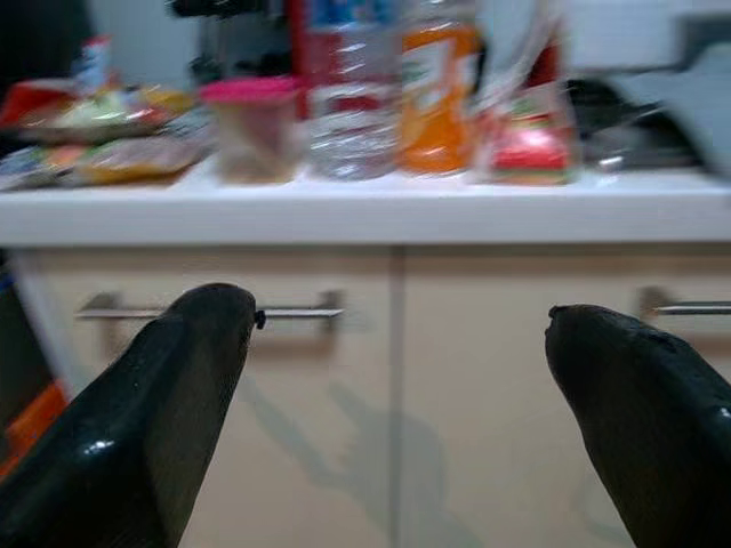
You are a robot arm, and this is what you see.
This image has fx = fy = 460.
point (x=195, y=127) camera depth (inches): 14.3
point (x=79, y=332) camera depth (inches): 14.1
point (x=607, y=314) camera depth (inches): 3.5
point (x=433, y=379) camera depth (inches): 14.1
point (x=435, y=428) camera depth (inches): 15.1
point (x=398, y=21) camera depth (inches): 11.0
